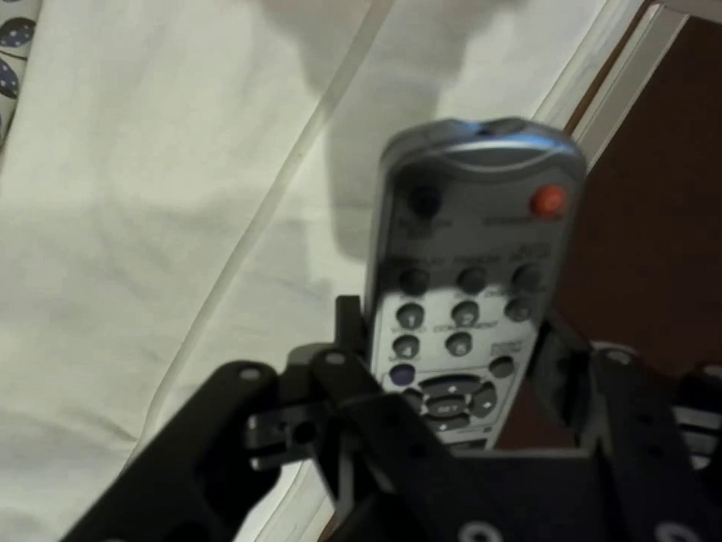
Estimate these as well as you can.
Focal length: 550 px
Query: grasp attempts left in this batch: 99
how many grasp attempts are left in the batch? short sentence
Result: There are 99 grasp attempts left.
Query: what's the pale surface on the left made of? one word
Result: Fabric
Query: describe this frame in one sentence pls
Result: A silver-grey remote with a red button sits between dark gripper fingers, above a pale cloth with a dark brown area to the right.
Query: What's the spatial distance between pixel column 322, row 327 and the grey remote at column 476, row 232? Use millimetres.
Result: 193mm
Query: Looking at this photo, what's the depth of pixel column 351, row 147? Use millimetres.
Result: 260mm
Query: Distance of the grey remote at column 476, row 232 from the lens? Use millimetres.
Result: 132mm
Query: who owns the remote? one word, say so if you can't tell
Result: Unknown
